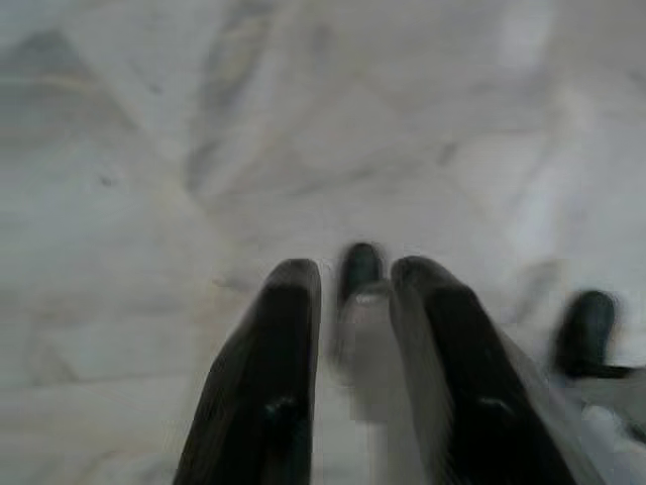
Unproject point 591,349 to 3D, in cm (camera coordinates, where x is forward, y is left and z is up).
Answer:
(56.0, -37.3, -15.5)

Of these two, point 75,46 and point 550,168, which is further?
point 75,46

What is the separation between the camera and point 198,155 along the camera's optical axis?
2.190 ft

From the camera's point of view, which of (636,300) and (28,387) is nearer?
(636,300)

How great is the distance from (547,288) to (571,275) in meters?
0.039

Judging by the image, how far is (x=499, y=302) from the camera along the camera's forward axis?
599 millimetres

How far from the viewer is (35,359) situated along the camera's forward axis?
81.9 centimetres

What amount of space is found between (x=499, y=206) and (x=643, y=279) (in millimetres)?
230

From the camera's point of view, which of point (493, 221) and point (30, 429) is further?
point (30, 429)

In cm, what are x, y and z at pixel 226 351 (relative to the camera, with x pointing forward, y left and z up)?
(7.8, 1.9, -2.2)

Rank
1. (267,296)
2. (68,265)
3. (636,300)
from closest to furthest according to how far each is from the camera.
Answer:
1. (267,296)
2. (636,300)
3. (68,265)

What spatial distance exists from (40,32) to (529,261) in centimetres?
103.2

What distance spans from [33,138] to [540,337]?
1.020 meters

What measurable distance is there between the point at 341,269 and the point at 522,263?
0.266 metres

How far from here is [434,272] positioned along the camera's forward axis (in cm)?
8.5

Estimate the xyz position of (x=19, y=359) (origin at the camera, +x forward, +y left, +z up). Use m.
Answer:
(0.824, 0.617, -0.248)

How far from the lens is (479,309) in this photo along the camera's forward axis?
7.1 centimetres

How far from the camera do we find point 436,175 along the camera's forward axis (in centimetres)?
60.7

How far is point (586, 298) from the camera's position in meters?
0.581

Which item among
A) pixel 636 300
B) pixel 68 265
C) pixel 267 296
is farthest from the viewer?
pixel 68 265

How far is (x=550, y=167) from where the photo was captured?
1.958 ft

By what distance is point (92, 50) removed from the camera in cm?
82.8

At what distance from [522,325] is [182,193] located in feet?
1.879
